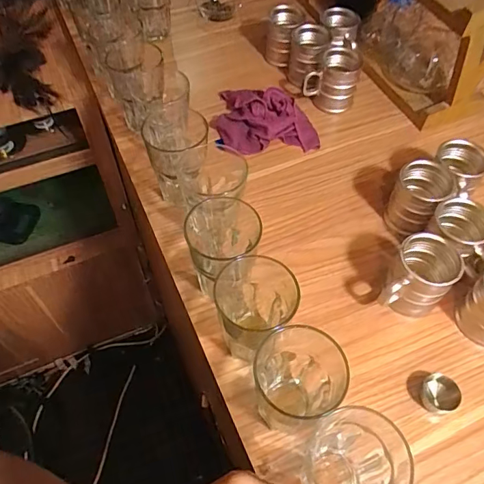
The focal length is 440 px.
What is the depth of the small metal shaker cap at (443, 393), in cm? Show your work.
Endpoints: (419, 394), (461, 394)
Physical span ≈ 4.8 cm
Apparent span = 461 - 419 = 42 px
Depth = focal length * physical span / apparent span = 440 * 4.8 / 42 = 50.3 cm
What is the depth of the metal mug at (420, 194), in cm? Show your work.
Endpoints: (443, 165), (388, 228)
Physical span ≈ 12.0 cm
Apparent span = sqrt((443 - 388)^2 + (228 - 165)^2) = 84 px
Depth = focal length * physical span / apparent span = 440 * 12.0 / 84 = 62.9 cm
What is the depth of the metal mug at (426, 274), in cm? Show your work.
Endpoints: (442, 237), (403, 315)
Physical span ≈ 11.0 cm
Apparent span = sqrt((442 - 403)^2 + (315 - 237)^2) = 87 px
Depth = focal length * physical span / apparent span = 440 * 11.0 / 87 = 55.6 cm
